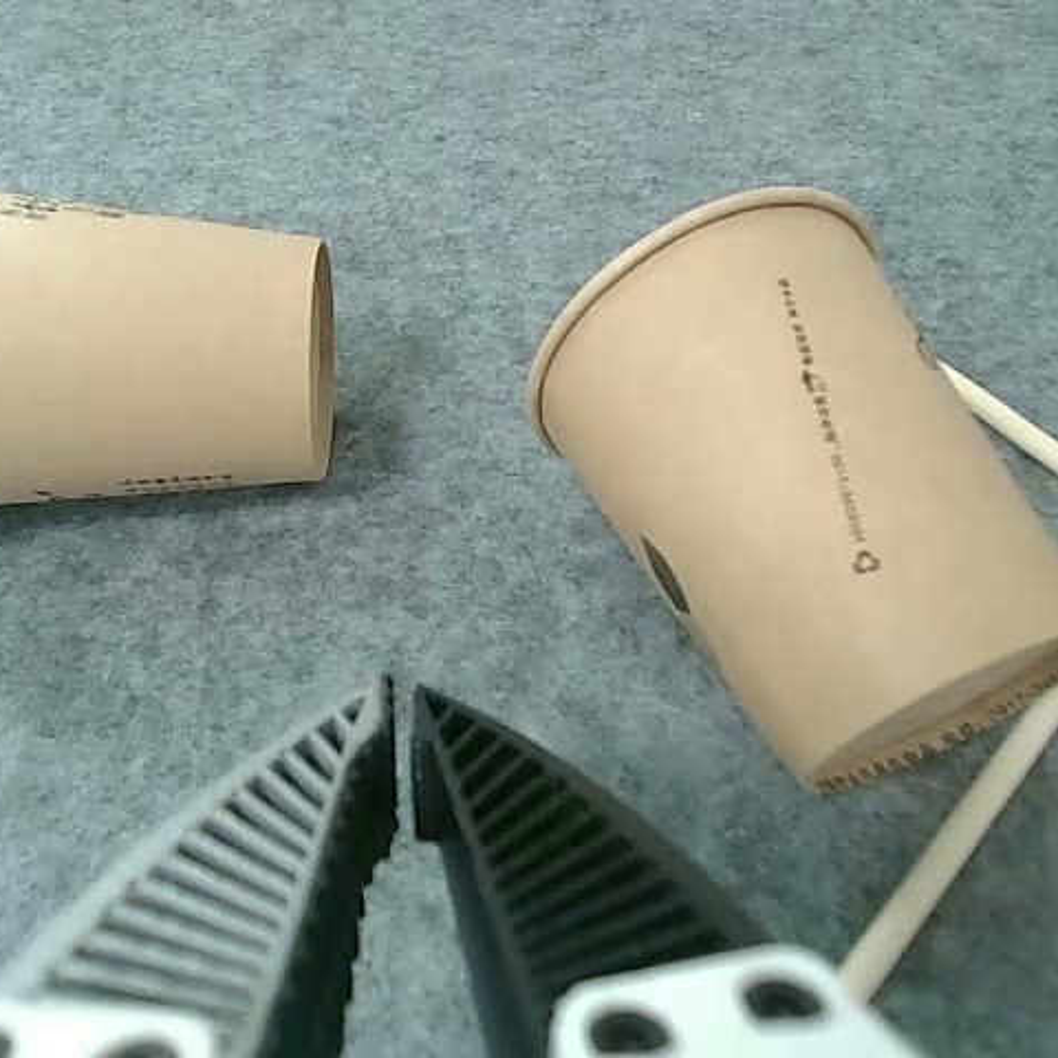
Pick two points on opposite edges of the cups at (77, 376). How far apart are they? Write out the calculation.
Physical size ≈ 5.8 cm
Edges: (77, 206), (77, 497)
Apparent size = 497 - 206 = 291 px
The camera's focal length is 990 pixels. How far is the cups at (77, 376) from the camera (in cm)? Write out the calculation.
Depth = focal length × physical size / apparent size = 990 × 5.8 / 291 = 19.7 cm
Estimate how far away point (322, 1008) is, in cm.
9.0
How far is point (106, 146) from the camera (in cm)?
30.9
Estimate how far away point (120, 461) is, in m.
0.20
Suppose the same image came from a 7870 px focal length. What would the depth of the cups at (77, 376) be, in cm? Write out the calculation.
Depth = focal length × physical size / apparent size = 7870 × 5.8 / 291 = 156.9 cm
